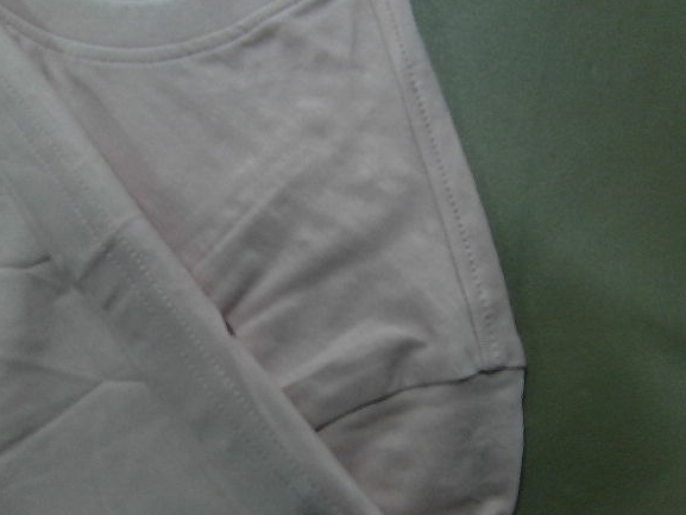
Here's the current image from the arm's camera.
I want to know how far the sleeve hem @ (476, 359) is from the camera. 0.149 meters.
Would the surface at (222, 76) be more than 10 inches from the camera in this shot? no
